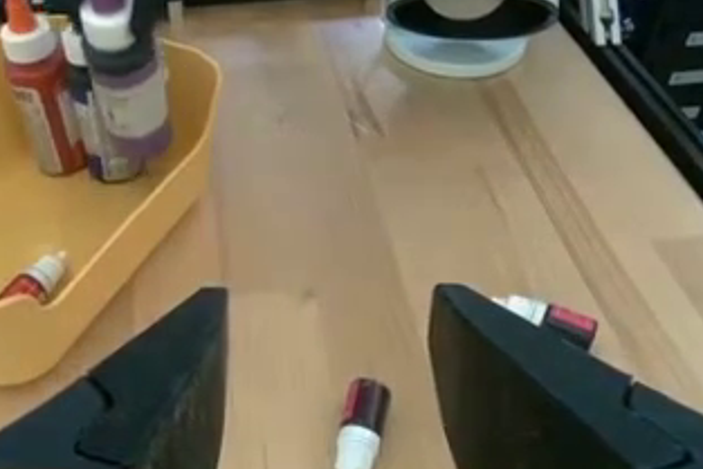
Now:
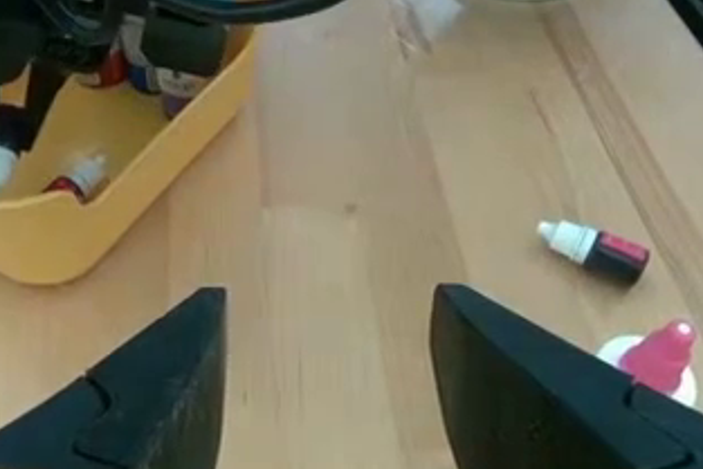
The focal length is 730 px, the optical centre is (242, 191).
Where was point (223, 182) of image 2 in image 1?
[184, 272]
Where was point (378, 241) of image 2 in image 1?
[337, 324]
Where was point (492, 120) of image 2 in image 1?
[442, 197]
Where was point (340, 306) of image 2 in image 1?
[303, 393]
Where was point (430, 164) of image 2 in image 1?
[384, 244]
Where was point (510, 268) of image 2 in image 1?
hidden
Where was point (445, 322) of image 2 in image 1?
on the gripper
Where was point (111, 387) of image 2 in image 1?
on the gripper
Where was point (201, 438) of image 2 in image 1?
on the gripper
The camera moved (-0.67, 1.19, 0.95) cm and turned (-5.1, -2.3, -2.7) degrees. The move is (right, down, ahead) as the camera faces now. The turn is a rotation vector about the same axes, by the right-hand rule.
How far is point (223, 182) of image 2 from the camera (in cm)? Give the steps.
Match in image 1: (184, 272)
Lens distortion: small
With the camera's turn undone = (184, 272) rotated by (5.1, 2.3, 2.7) degrees = (211, 204)
Disparity in y = 204 - 182 = 22 px
Pixels from centre = 204 - 191 = 13 px
Depth = (focal length * move down - pixels from centre * move ahead) / disparity = (730 * 1.19 - 13 * 0.95) / 22 = (868.7 - 12.35) / 22 = 856.35 / 22 = 38.9 cm
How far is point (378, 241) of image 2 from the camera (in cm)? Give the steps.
Match in image 1: (337, 324)
Lens distortion: small
With the camera's turn undone = (337, 324) rotated by (5.1, 2.3, 2.7) degrees = (361, 263)
Disparity in y = 263 - 241 = 22 px
Pixels from centre = 263 - 191 = 72 px
Depth = (focal length * move down - pixels from centre * move ahead) / disparity = (730 * 1.19 - 72 * 0.95) / 22 = (868.7 - 68.4) / 22 = 800.3 / 22 = 36.4 cm
